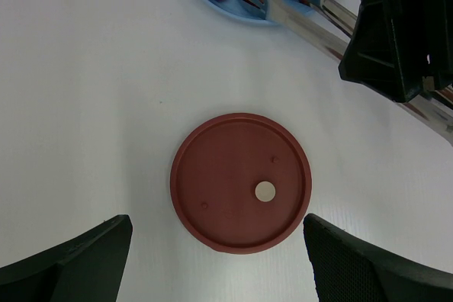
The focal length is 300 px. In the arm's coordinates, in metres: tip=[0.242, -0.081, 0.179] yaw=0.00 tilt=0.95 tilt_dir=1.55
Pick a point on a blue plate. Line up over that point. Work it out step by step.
Blue plate: at (242, 15)
Spot straight below the gripper: (213, 215)
Error right in the picture ≈ 0.032 m
Error up in the picture ≈ 0.211 m
Picture right, in the arm's axes = (cos(yaw), sin(yaw)) = (cos(0.00), sin(0.00)) = (1.000, 0.000)
Picture up, in the arm's axes = (-sin(yaw), cos(yaw)) = (0.000, 1.000)
Move = error right × picture right + error up × picture up = 0.032 × (1.000, 0.000) + 0.211 × (0.000, 1.000) = (0.032, 0.211) m
Goal = tip + move = (0.242, -0.081) + (0.032, 0.211) = (0.274, 0.130) m
Length of the move = √(0.032² + 0.211²) = 0.213 m
Lined up before moving (within 0.02 m)? 0.213 ≥ 0.02, so no
